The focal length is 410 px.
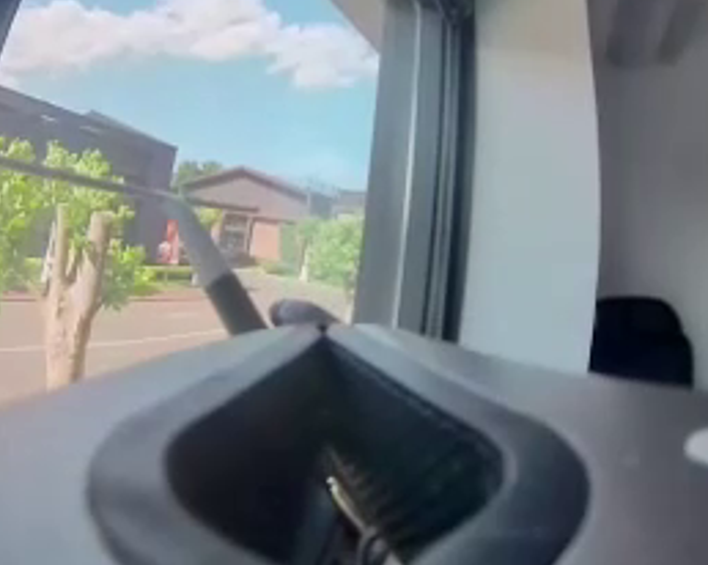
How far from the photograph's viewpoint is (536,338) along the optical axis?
2.498 ft

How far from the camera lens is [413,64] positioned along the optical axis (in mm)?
750

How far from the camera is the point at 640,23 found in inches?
44.40

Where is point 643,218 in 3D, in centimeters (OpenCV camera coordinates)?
(112.8, -17.5, 148.9)

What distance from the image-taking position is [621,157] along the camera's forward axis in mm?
1498

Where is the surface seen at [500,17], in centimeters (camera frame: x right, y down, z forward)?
(33.0, -53.0, 73.6)

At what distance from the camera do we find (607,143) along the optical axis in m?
1.51

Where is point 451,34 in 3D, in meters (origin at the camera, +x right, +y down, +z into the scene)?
(0.213, -0.486, 0.733)

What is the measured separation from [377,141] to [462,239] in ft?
0.83

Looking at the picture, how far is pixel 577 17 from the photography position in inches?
26.73

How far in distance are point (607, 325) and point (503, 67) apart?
74.9 cm

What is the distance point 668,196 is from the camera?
1447 millimetres

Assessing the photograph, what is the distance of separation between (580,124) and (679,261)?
3.726ft

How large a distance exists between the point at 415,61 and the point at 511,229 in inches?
14.88

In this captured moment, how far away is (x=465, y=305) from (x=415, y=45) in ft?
1.72

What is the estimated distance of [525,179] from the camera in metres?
0.75

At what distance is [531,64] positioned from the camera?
726mm

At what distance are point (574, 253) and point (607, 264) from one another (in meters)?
1.00
